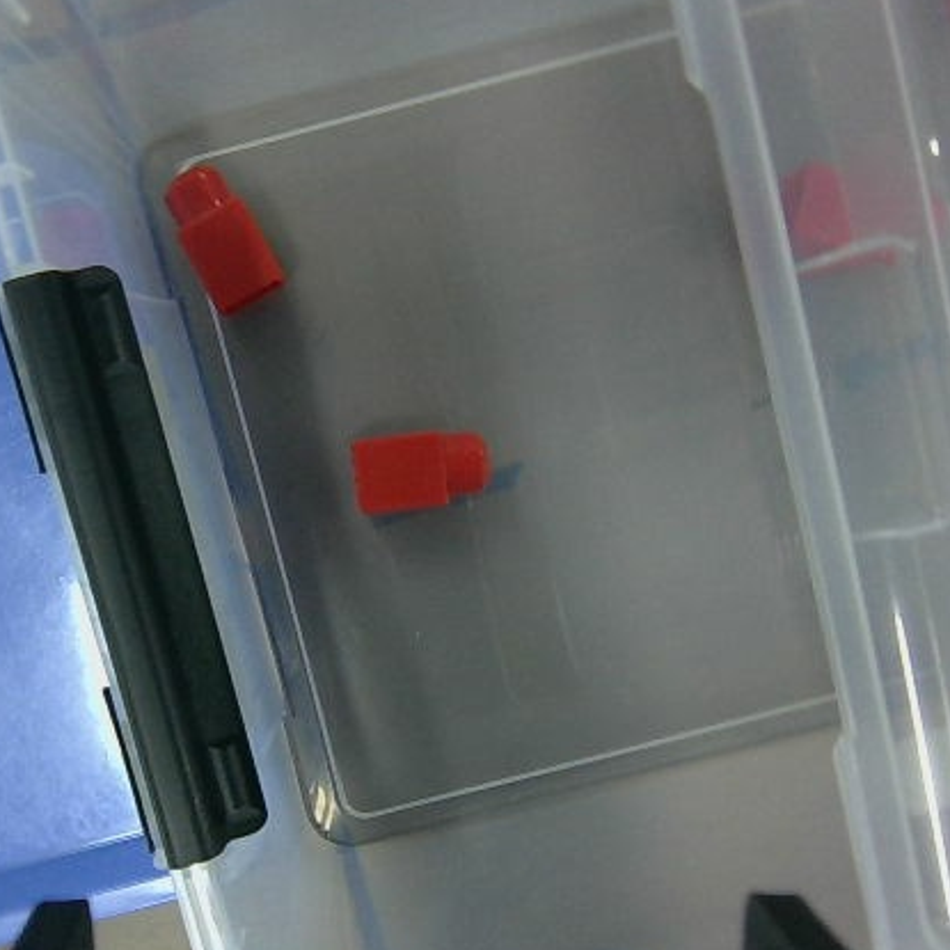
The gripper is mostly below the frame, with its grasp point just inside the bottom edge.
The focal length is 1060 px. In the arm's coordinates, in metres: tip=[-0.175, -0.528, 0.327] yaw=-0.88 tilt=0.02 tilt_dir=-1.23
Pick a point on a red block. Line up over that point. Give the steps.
Red block: at (236, 268)
Going straight down, the gripper lands at: (357, 572)
Offset right in the picture ≈ -0.049 m
Offset up in the picture ≈ 0.132 m
Picture right, in the arm's axes = (cos(yaw), sin(yaw)) = (cos(-0.88), sin(-0.88)) = (0.637, -0.771)
Picture up, in the arm's axes = (-sin(yaw), cos(yaw)) = (0.771, 0.637)
Move = offset right × picture right + offset up × picture up = -0.049 × (0.637, -0.771) + 0.132 × (0.771, 0.637) = (0.071, 0.122) m
Target = tip + move = (-0.175, -0.528) + (0.071, 0.122) = (-0.104, -0.406) m
Length of the move = √(0.071² + 0.122²) = 0.141 m
Lined up to begin with (within 0.02 m)? 0.141 ≥ 0.02, so no
